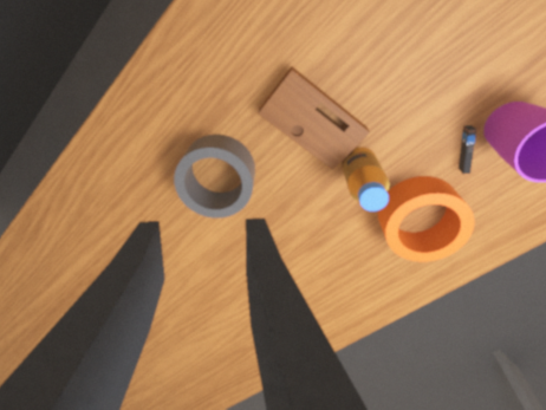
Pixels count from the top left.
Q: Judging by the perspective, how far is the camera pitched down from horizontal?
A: 59°
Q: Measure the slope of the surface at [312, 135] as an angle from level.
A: 0°
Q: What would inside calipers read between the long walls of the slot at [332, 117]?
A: 1.0 cm
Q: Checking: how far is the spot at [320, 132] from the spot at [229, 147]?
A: 11.4 cm
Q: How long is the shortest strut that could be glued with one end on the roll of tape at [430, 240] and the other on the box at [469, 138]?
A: 2.1 cm
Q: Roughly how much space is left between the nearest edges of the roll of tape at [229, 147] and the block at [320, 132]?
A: 5.1 cm
